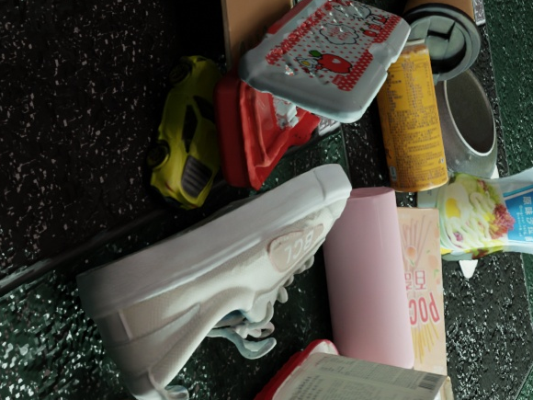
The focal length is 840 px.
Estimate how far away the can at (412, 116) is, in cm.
83.1
